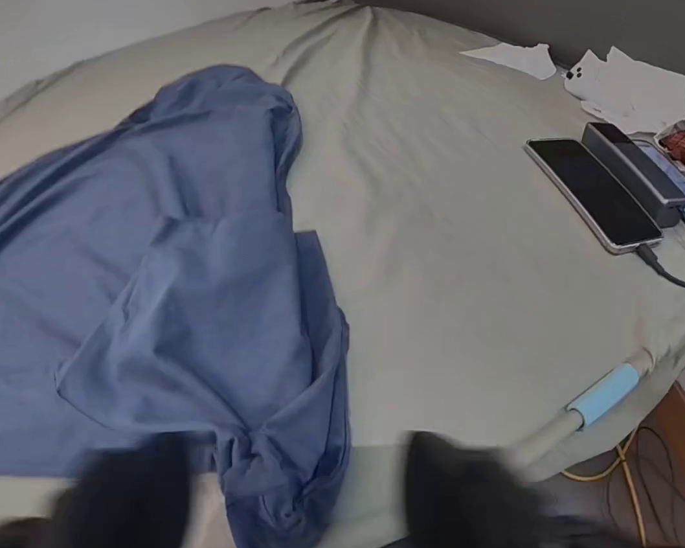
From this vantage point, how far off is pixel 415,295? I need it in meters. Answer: It's about 0.228 meters away.
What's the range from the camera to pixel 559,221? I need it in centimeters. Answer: It's 27.2 centimeters away.
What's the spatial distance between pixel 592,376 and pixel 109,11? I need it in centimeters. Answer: roughly 155.1 centimeters
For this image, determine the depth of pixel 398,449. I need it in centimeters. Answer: 16.7 centimeters, roughly.
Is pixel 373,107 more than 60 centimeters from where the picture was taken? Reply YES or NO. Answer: NO
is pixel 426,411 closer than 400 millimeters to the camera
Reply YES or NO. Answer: YES
